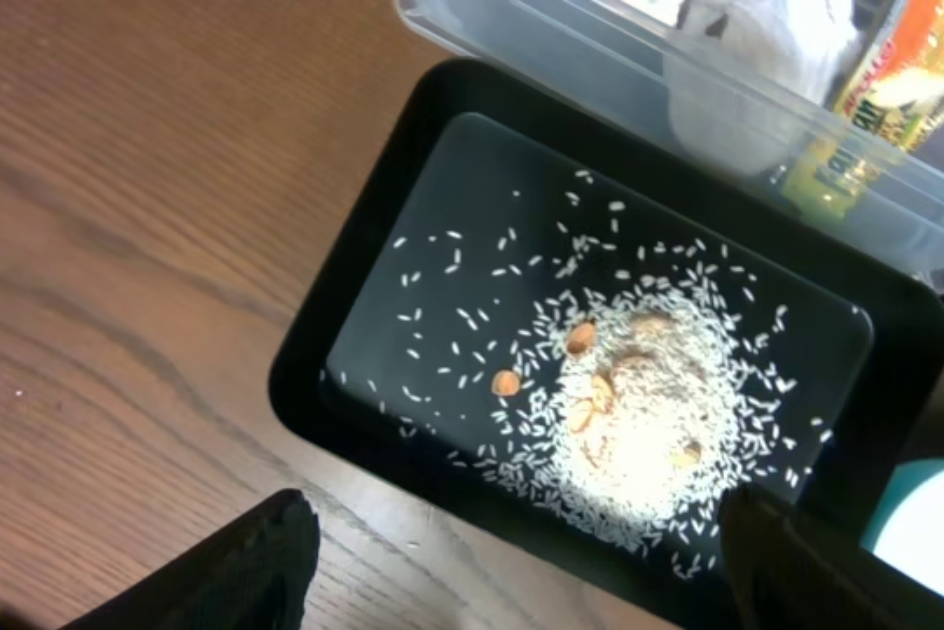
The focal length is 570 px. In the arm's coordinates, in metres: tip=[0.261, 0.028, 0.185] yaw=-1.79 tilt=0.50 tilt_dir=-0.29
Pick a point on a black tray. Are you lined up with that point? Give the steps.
Black tray: at (492, 147)
Where the gripper would land: (495, 399)
Offset right in the image: about -0.003 m
Offset up in the image: about 0.128 m
Image right, in the arm's axes = (cos(yaw), sin(yaw)) = (cos(-1.79), sin(-1.79)) = (-0.217, -0.976)
Image up, in the arm's axes = (-sin(yaw), cos(yaw)) = (0.976, -0.217)
Move = offset right * image right + offset up * image up = -0.003 * (-0.217, -0.976) + 0.128 * (0.976, -0.217) = (0.126, -0.025) m
New position = tip + move = (0.261, 0.028) + (0.126, -0.025) = (0.387, 0.003) m
Distance to move = sqrt(0.126^2 + (-0.025)^2) = 0.128 m
Lined up (within 0.02 m)? 0.128 >= 0.02, so no
